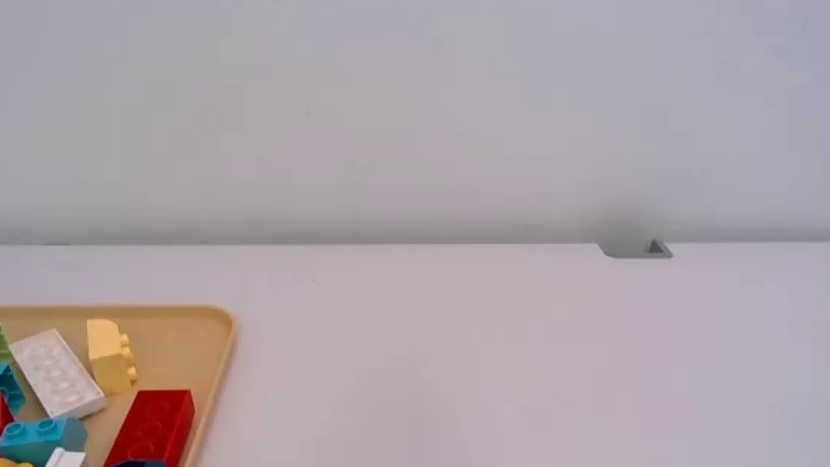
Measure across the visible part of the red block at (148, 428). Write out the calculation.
Real size ~ 3.6 cm
Edge pixels: (125, 421), (185, 441)
Apparent size = sqrt((185 - 125)**2 + (441 - 421)**2) = 63 px
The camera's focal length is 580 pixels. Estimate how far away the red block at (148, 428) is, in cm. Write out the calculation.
Distance = focal length * real size / apparent size = 580 * 3.6 / 63 = 33.1 cm
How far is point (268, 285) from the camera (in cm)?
49.4
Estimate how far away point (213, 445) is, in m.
0.345
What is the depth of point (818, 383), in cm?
39.6
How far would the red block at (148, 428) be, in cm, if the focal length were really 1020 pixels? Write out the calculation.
Distance = focal length * real size / apparent size = 1020 * 3.6 / 63 = 58.3 cm
